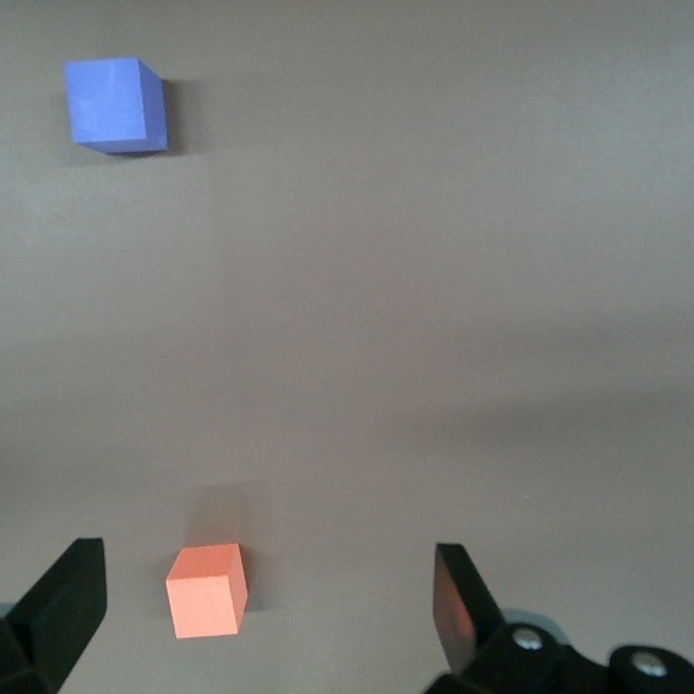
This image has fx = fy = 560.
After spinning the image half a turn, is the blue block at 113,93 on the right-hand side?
yes

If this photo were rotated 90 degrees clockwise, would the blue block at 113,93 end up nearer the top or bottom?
top

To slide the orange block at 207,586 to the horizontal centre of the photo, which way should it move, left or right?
right

